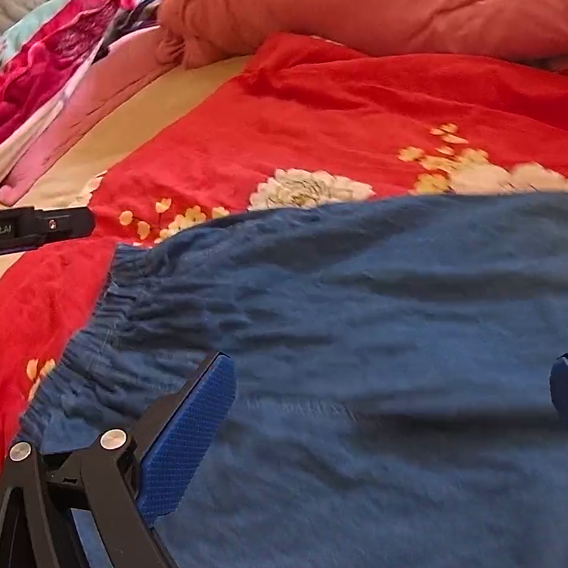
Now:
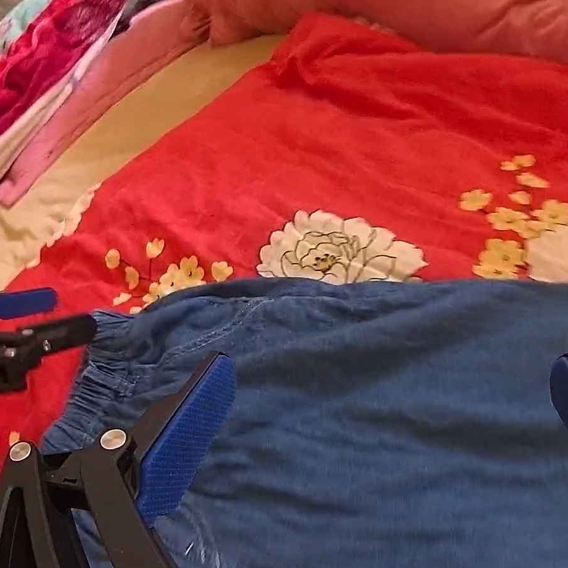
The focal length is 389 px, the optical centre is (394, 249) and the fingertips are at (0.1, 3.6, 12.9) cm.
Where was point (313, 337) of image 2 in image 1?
[295, 233]
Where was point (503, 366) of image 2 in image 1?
[435, 243]
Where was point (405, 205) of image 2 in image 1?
[357, 161]
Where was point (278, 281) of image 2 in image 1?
[265, 211]
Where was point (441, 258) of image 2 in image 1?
[385, 189]
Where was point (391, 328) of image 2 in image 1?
[350, 222]
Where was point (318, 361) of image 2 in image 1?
[300, 242]
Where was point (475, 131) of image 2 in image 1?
[410, 111]
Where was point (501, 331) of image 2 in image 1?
[431, 223]
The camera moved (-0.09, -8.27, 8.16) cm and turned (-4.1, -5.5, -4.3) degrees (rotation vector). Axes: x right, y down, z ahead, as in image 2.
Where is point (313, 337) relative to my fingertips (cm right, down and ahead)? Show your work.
Same point in image 1: (295, 233)
Lens distortion: small
Without the rotation = (295, 233) rotated by (4.1, 5.5, 4.3) degrees = (336, 200)
Parallax in y = 200 - 337 = -137 px
Pixels from centre = 200 - 249 = -49 px
Depth = (focal length * move down - pixels from centre * move ahead) / parallax = (389 * (-8.27) - (-49) * 8.16) / (-137) = (-3217.03 - (-399.84)) / (-137) = -2817.19 / (-137) = 20.6 cm
Right of the camera ~ -4.5 cm
Down from the camera ~ 4.8 cm
From the fingertips = (right, down, depth) - fingertips = (-4.5, 4.8, 20.6) - (0.1, 3.6, 12.9) = (-4.6, 1.2, 7.7) cm
Between the fingers? no
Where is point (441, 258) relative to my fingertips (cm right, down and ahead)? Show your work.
Same point in image 1: (385, 189)
Lens distortion: small
Without the rotation = (385, 189) rotated by (4.1, 5.5, 4.3) degrees = (428, 161)
Parallax in y = 161 - 258 = -97 px
Pixels from centre = 161 - 249 = -88 px
Depth = (focal length * move down - pixels from centre * move ahead) / parallax = (389 * (-8.27) - (-88) * 8.16) / (-97) = (-3217.03 - (-718.08)) / (-97) = -2498.95 / (-97) = 25.8 cm
Right of the camera = (x - centre x) * depth / focal length = (441 - 394) * 25.8 / 389 = 3.1 cm
Down from the camera = (y - centre y) * depth / focal length = (258 - 249) * 25.8 / 389 = 0.6 cm
From the fingertips = (right, down, depth) - fingertips = (3.1, 0.6, 25.8) - (0.1, 3.6, 12.9) = (3.0, -3.0, 12.9) cm
Between the fingers? no
